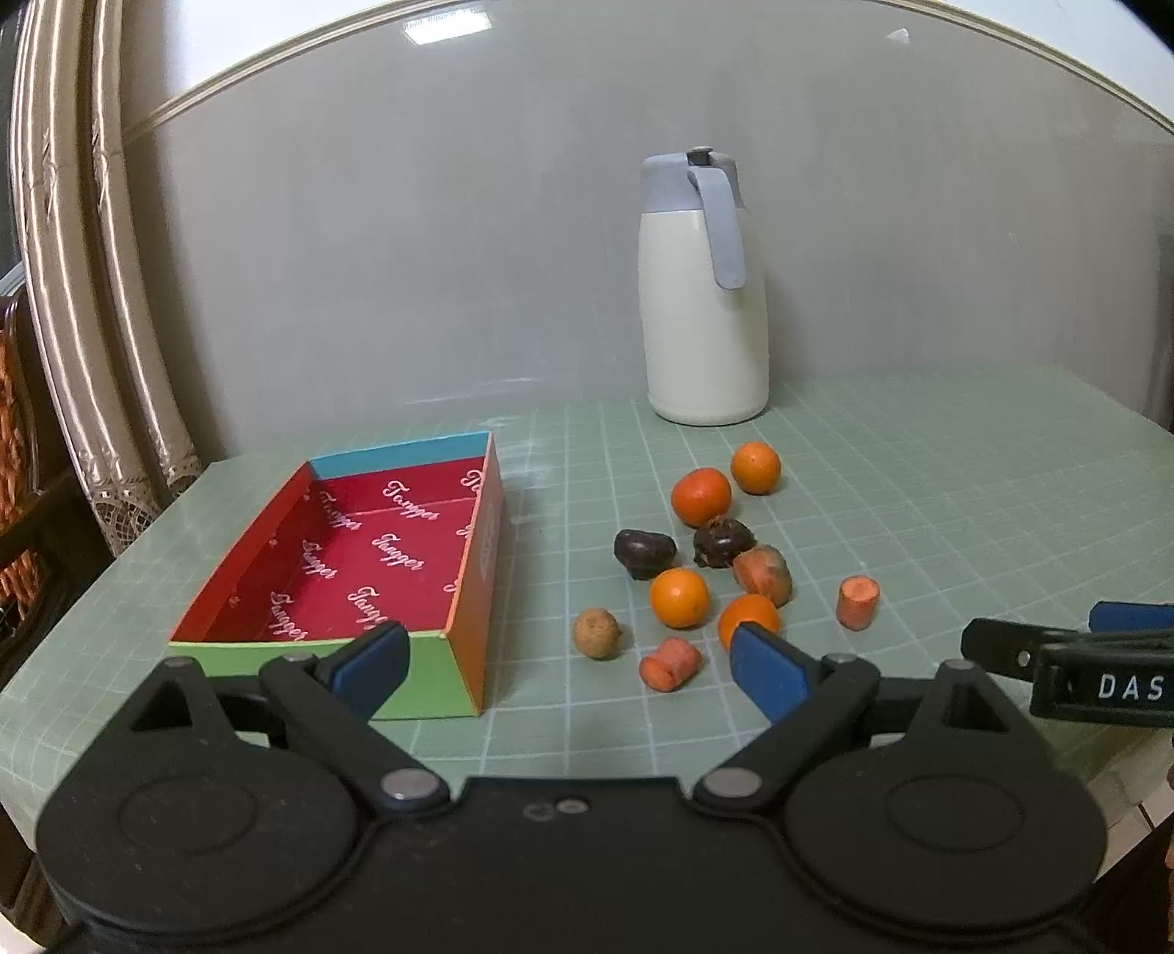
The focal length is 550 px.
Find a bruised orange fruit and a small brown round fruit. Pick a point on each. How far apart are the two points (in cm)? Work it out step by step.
Bruised orange fruit: pixel (703, 494), depth ≈ 34.5 cm
Small brown round fruit: pixel (596, 630), depth ≈ 26.0 cm
Difference across the image ≈ 9.7 cm
Depth difference = 34.5 - 26.0 = 8.5 cm
Straight-line distance = √(difference across the image² + depth difference²) = √(9.7² + 8.5²) = 12.9 cm
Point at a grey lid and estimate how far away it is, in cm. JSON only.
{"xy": [666, 183], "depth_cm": 42.2}
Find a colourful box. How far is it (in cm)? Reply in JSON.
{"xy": [389, 531], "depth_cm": 40.6}
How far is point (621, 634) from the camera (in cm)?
28.4
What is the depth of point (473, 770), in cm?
21.4
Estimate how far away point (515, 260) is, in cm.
58.0
